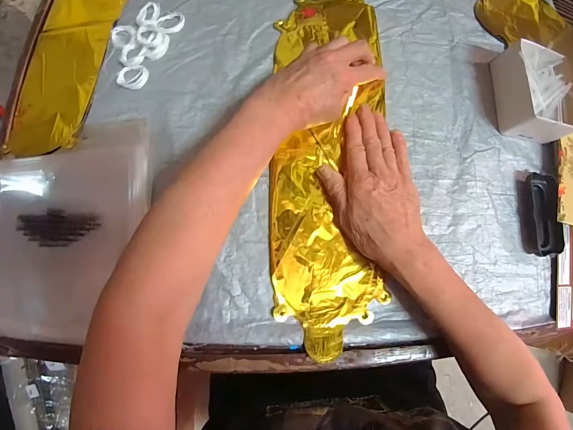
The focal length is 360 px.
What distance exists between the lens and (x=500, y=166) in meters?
0.411

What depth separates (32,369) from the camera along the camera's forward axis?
2.760 ft

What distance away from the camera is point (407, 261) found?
1.092 ft

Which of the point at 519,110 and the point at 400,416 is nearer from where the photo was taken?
the point at 400,416

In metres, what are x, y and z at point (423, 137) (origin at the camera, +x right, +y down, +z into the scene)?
(0.162, -0.095, 0.408)

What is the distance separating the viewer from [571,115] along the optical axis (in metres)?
0.370

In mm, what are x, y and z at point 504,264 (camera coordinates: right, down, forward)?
(272, 58, 394)

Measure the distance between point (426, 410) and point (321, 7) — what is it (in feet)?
1.593

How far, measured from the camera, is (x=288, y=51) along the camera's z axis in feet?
1.344

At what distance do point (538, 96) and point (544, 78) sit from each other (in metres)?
0.040

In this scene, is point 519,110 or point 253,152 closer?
point 253,152

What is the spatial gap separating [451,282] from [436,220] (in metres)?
0.096

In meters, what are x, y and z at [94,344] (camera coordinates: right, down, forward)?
(-0.137, 0.087, 0.218)

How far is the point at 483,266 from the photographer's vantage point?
390 mm

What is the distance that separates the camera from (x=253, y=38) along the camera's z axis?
417mm

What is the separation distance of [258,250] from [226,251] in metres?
0.034

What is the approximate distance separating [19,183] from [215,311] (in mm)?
284

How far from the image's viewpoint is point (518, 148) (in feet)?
1.370

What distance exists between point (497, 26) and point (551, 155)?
215 millimetres

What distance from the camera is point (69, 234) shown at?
34.7 centimetres
